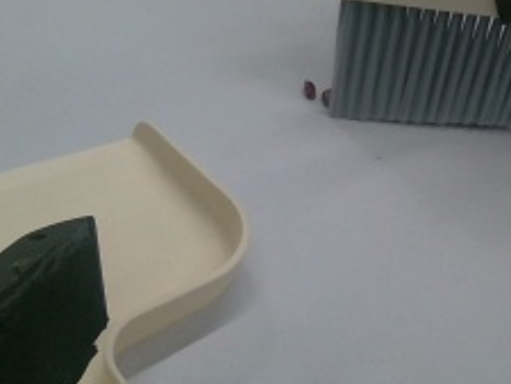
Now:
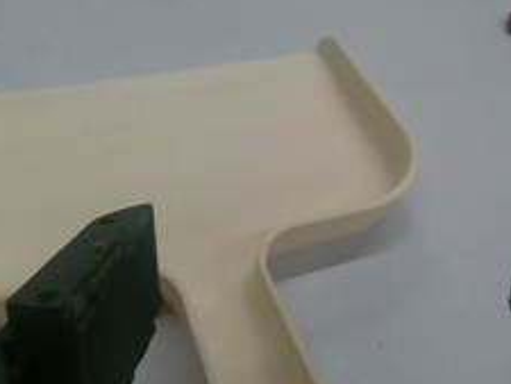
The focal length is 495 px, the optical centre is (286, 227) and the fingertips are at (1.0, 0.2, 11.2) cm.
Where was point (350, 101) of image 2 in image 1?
[175, 179]
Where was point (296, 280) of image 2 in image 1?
[150, 370]
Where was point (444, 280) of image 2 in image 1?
[297, 333]
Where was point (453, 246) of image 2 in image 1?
[299, 298]
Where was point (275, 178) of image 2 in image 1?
[111, 269]
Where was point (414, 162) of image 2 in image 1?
[245, 227]
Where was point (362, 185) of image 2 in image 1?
[201, 258]
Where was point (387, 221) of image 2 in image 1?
[232, 288]
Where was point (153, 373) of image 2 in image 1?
out of view
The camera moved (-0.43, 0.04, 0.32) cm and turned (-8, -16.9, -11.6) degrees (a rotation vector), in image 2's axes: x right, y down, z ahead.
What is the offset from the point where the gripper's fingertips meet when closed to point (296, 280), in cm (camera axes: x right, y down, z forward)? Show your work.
Same point in image 1: (150, 370)
Lens distortion: small, but the parallax is too slight for a reliable depth
Depth by eye: about 16.3 cm
Right of the camera = (x - centre x) * depth / focal length = (296 - 286) * 16.3 / 495 = 0.3 cm
Down from the camera = (y - centre y) * depth / focal length = (280 - 227) * 16.3 / 495 = 1.7 cm
From the fingertips = (right, down, depth) - fingertips = (0.3, 1.7, 16.3) - (1.0, 0.2, 11.2) = (-0.7, 1.5, 5.1) cm
Would closing now pinch that exact spot? no
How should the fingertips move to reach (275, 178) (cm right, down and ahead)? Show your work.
Same point in image 1: (111, 269)
Lens distortion: small, but the parallax is too slight for a reliable depth
Depth by eye: about 18.7 cm
Right of the camera = (x - centre x) * depth / focal length = (275 - 286) * 18.7 / 495 = -0.4 cm
Down from the camera = (y - centre y) * depth / focal length = (178 - 227) * 18.7 / 495 = -1.9 cm
From the fingertips = (right, down, depth) - fingertips = (-0.4, -1.9, 18.7) - (1.0, 0.2, 11.2) = (-1.4, -2.1, 7.5) cm
Would closing now pinch that exact spot? no
